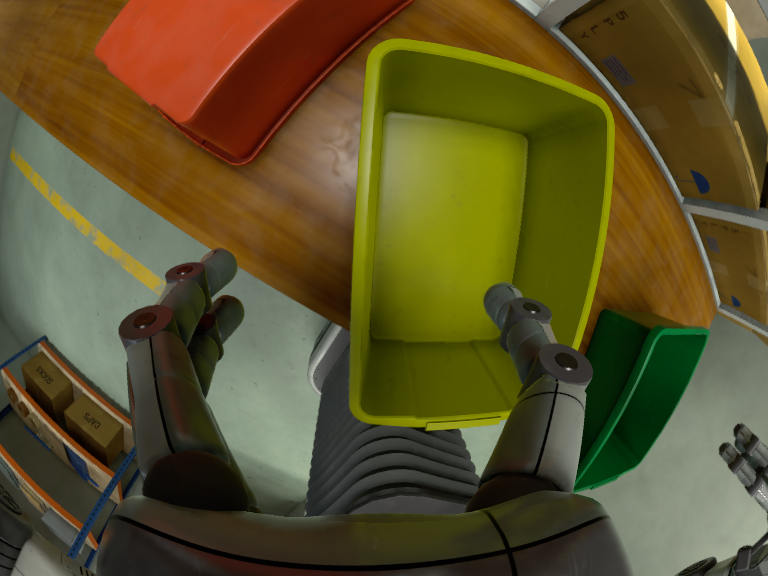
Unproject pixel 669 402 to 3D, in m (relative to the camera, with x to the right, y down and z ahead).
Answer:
(0.569, 0.228, 0.369)

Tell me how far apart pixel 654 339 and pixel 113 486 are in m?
2.27

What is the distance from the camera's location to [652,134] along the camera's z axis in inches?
12.20

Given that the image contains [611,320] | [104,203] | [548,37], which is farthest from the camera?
[104,203]

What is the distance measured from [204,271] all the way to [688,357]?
70.6 cm

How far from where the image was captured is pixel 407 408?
0.931 ft

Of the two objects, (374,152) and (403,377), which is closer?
(374,152)

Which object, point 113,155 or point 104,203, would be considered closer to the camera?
point 113,155

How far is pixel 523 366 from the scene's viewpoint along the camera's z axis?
0.09 metres

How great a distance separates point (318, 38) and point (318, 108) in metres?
0.09

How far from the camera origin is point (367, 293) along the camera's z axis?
277 millimetres

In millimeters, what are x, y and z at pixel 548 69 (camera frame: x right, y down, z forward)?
(236, -313, 302)

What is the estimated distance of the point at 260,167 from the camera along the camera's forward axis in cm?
32.4

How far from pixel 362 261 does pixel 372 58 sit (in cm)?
15.7

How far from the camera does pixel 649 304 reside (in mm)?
437

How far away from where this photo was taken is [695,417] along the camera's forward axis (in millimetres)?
1148

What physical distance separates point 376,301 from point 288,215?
0.510 ft

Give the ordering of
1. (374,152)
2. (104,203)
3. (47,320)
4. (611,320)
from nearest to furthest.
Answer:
(374,152) → (611,320) → (104,203) → (47,320)

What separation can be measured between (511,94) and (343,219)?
23.6 cm

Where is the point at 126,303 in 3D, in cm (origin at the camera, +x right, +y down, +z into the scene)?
(-139.1, 8.4, 119.3)

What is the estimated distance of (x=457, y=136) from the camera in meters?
0.33

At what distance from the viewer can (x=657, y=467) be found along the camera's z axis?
4.031 feet

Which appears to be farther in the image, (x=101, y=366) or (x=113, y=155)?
(x=101, y=366)
